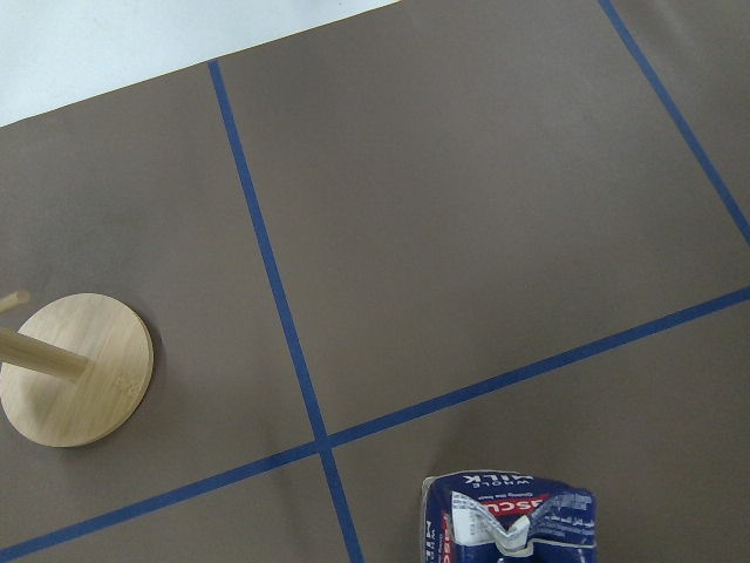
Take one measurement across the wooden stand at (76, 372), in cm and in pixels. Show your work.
True span ≈ 12.6 cm
Endpoints: (76, 294), (76, 445)
Apparent span = 445 − 294 = 151 px
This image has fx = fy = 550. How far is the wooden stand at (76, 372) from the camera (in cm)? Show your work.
Distance from the camera = focal length × true span / apparent span = 550 × 12.6 / 151 = 45.9 cm
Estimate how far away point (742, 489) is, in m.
0.41
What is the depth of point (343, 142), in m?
0.52
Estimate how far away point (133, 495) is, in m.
0.43
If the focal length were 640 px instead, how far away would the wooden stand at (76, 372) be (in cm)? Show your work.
Distance from the camera = focal length × true span / apparent span = 640 × 12.6 / 151 = 53.4 cm
